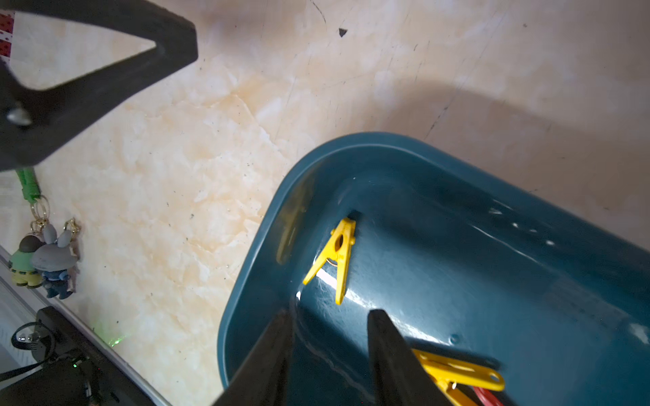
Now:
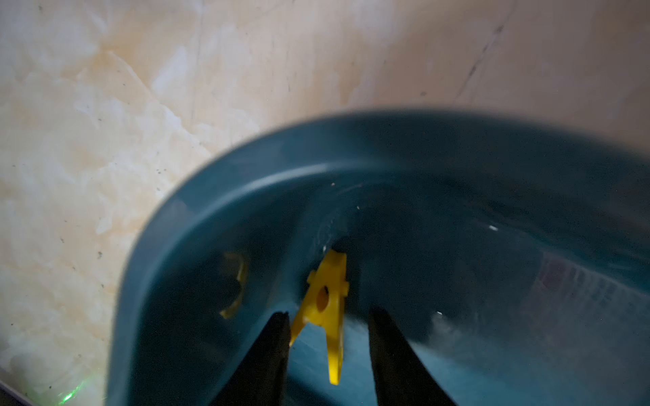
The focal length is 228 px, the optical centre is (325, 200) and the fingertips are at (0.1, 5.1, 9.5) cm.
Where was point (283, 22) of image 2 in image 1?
[337, 92]
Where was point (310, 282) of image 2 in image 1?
[332, 233]
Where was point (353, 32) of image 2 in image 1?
[373, 102]
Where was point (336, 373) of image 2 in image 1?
[340, 291]
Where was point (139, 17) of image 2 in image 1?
[257, 79]
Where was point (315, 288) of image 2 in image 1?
[334, 236]
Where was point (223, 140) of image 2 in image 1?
[292, 150]
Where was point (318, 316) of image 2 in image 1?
[334, 254]
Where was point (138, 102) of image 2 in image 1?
[245, 123]
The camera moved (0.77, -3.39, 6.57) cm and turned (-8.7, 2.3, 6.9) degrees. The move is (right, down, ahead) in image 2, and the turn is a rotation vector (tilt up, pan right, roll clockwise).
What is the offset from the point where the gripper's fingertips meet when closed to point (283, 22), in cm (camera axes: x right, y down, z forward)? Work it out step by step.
Same point in image 1: (337, 92)
Lens distortion: small
Corrected for the turn = (337, 92) rotated by (8.7, -2.3, -6.9) degrees = (312, 46)
Shift in x = 312 - 283 = 29 px
Pixels from centre = 312 - 325 = -13 px
Depth = (focal length * move right - pixels from centre * move ahead) / shift = (228 * 0.77 - (-13) * 6.57) / 29 = (175.56 - (-85.41)) / 29 = 260.97 / 29 = 9.0 cm
Right of the camera: about -1.7 cm
Down from the camera: about -6.6 cm
Offset = (right, down, depth) - fingertips = (-1.7, -6.6, 9.0) - (0.1, 5.1, 9.5) = (-1.8, -11.7, -0.5) cm
Between the fingers? no
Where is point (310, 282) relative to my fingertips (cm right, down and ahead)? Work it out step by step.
Same point in image 1: (332, 233)
Lens distortion: small
Corrected for the turn = (332, 233) rotated by (8.7, -2.3, -6.9) degrees = (325, 198)
Shift in y = 198 - 282 = -84 px
Pixels from centre = 198 - 200 = -2 px
Depth = (focal length * move down - pixels from centre * move ahead) / shift = (228 * (-3.39) - (-2) * 6.57) / (-84) = (-772.92 - (-13.14)) / (-84) = -759.78 / (-84) = 9.0 cm
Right of the camera: about -0.6 cm
Down from the camera: about 3.0 cm
Offset = (right, down, depth) - fingertips = (-0.6, 3.0, 9.0) - (0.1, 5.1, 9.5) = (-0.7, -2.1, -0.5) cm
Between the fingers? no
